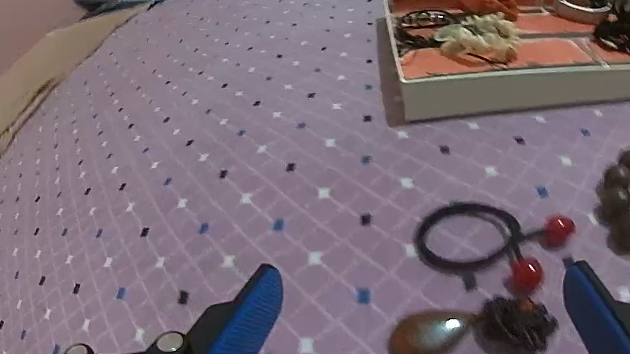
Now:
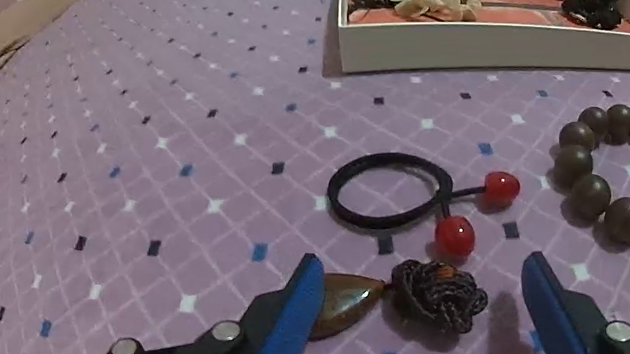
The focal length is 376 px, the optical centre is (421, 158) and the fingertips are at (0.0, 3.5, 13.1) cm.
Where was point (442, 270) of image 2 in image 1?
[523, 304]
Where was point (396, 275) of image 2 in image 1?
[487, 310]
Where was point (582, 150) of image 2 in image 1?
[622, 190]
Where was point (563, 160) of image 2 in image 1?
[608, 201]
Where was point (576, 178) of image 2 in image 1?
[618, 215]
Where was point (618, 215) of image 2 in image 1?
out of view
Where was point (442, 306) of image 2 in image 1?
[526, 333]
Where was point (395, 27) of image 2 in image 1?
[452, 80]
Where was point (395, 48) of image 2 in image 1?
[452, 98]
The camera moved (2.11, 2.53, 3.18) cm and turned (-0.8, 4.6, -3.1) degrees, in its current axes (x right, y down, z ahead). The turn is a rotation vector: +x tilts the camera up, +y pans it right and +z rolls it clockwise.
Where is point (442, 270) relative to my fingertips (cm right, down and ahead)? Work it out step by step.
Match in image 1: (523, 304)
Lens distortion: too large to triangulate
Estimated depth ≈ 12.4 cm
Right of the camera = (x − centre x) × depth ÷ focal length = (442 − 421) × 12.4 ÷ 376 = 0.7 cm
Down from the camera = (y − centre y) × depth ÷ focal length = (270 − 158) × 12.4 ÷ 376 = 3.7 cm
Offset = (right, down, depth) − fingertips = (0.7, 3.7, 12.4) − (0.0, 3.5, 13.1) = (0.7, 0.2, -0.7) cm
If I closed now, would that point be between the fingertips? yes
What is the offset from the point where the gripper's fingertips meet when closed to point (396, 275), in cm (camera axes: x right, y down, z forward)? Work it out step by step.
Match in image 1: (487, 310)
Lens distortion: too large to triangulate
Estimated depth ≈ 12.2 cm
Right of the camera ≈ -0.8 cm
Down from the camera ≈ 4.0 cm
Offset = (right, down, depth) − fingertips = (-0.8, 4.0, 12.2) − (0.0, 3.5, 13.1) = (-0.8, 0.5, -0.9) cm
If I closed now, would that point be between the fingertips? yes
